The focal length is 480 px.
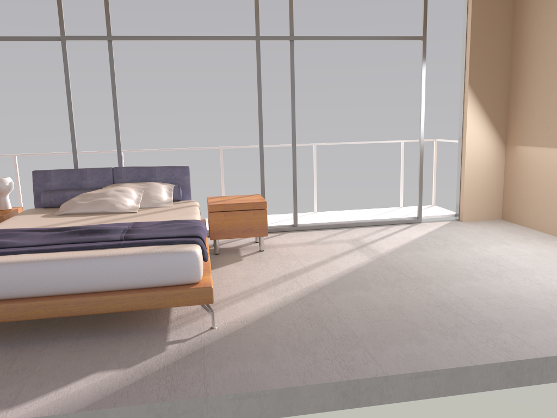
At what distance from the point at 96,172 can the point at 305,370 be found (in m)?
3.61

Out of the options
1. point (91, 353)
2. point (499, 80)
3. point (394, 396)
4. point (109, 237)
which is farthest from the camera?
point (499, 80)

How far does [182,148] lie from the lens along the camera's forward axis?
6601 mm

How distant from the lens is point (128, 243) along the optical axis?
342cm

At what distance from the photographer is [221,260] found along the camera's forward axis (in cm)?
502

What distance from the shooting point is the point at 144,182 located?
526cm

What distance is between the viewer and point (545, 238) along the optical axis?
18.3 ft

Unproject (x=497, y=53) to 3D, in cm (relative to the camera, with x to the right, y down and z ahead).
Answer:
(283, -201, 621)

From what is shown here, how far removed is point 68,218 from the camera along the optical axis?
4.53 m

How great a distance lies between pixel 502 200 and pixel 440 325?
12.8 ft

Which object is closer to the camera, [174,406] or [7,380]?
[174,406]

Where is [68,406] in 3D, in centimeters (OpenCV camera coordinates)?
(-108, 102, 248)

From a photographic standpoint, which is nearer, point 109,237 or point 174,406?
point 174,406

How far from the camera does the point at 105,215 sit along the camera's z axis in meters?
4.62

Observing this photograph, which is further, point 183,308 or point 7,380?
point 183,308

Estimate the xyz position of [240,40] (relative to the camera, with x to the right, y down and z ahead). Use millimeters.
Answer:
(-451, -2013, 5750)

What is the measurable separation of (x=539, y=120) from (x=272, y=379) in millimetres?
4873

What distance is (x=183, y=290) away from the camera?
3289mm

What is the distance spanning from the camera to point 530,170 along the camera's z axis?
6.01 metres

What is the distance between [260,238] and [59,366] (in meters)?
2.73

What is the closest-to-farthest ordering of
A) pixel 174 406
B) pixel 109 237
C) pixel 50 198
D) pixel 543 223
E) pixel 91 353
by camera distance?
pixel 174 406 → pixel 91 353 → pixel 109 237 → pixel 50 198 → pixel 543 223

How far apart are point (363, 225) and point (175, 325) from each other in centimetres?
356

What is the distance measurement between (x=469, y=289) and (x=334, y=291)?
112 centimetres
